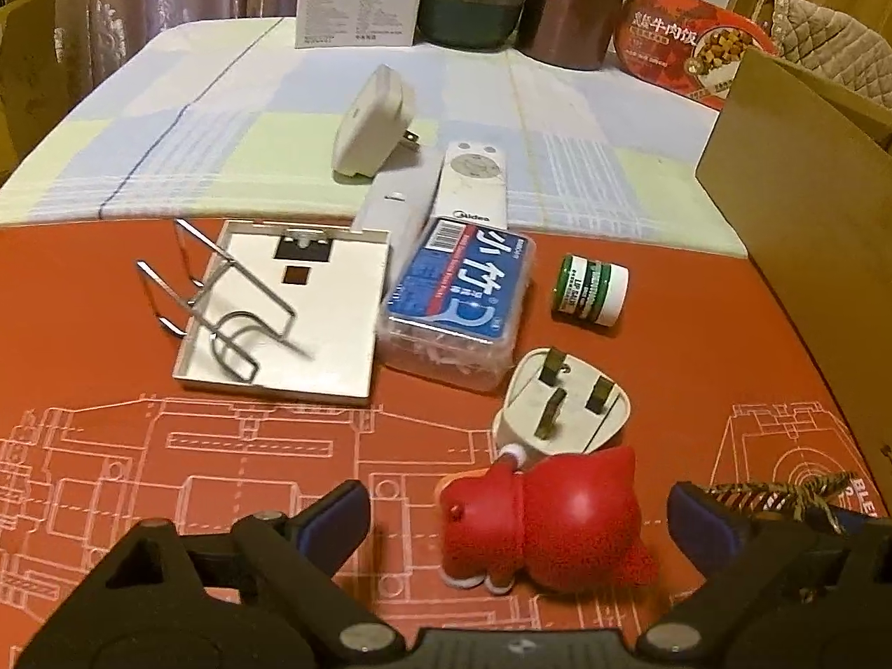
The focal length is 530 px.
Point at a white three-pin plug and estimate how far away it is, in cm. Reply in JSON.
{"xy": [563, 413], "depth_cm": 20.4}
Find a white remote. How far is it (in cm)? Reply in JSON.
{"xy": [471, 185], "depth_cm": 30.5}
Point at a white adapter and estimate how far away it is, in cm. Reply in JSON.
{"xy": [370, 125], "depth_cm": 27.9}
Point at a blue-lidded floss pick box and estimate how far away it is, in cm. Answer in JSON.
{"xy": [457, 297], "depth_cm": 21.7}
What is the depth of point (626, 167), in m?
0.400
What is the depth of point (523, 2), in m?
0.508
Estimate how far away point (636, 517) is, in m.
0.161
